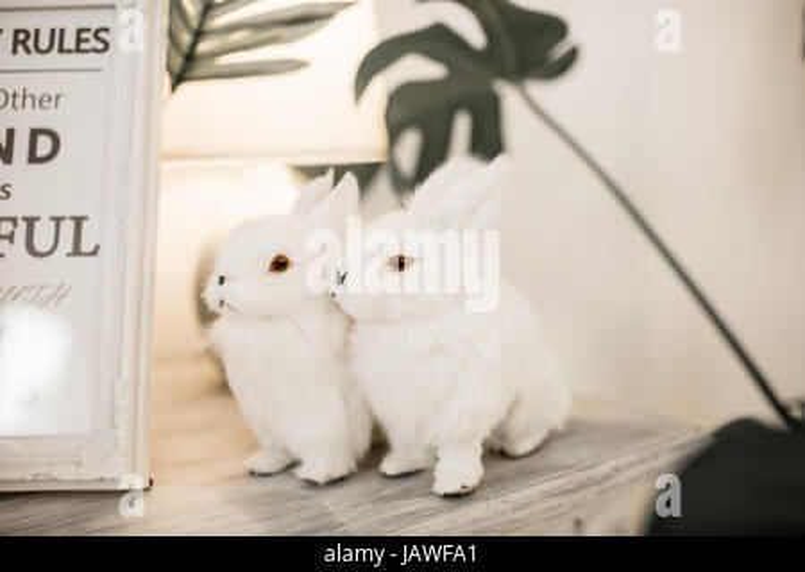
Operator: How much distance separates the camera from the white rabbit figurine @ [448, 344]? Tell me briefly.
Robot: The z-distance from the camera to the white rabbit figurine @ [448, 344] is 37.7 cm.
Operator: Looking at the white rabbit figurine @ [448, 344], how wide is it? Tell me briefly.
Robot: To fit around the white rabbit figurine @ [448, 344], the fingers should spread 9.1 cm.
